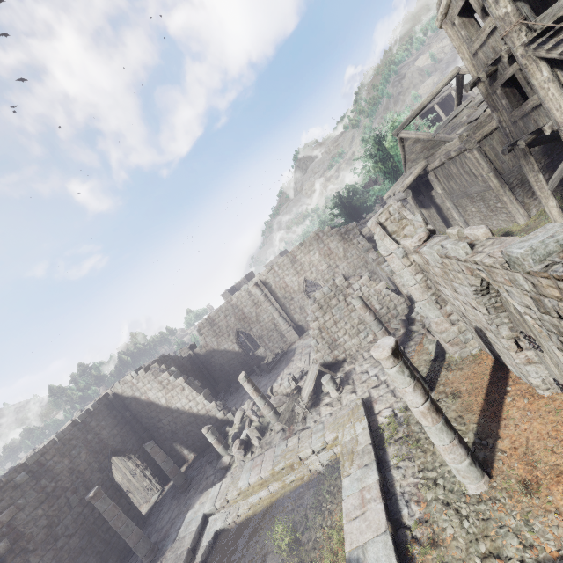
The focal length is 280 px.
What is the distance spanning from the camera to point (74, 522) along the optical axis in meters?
13.3

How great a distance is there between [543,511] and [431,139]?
17348mm

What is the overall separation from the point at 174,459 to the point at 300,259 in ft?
58.1

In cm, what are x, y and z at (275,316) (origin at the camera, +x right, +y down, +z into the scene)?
(-53, 320, 2594)

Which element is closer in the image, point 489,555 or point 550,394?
point 489,555

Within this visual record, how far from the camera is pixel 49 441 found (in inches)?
571

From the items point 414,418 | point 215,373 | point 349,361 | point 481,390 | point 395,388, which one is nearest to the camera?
point 481,390

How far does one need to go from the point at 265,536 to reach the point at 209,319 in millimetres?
19462

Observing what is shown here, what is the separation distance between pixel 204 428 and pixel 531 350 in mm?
14243

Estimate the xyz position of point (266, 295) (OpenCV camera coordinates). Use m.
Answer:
(-1.41, 1.25, 25.77)

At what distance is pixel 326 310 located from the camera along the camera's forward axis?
15930mm

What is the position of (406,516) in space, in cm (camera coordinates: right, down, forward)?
(299, 562, 672)

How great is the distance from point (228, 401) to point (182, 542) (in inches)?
503

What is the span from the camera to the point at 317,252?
25.0 m

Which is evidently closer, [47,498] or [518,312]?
[518,312]

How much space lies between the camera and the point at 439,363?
1051 cm

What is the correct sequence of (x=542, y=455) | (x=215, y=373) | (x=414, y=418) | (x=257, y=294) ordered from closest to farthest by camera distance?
(x=542, y=455)
(x=414, y=418)
(x=257, y=294)
(x=215, y=373)

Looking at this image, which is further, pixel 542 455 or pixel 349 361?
pixel 349 361

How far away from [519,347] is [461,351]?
133 inches

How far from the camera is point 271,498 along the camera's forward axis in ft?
35.7

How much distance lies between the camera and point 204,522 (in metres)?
11.8

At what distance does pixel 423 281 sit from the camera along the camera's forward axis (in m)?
9.41

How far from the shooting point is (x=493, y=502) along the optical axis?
5719 millimetres
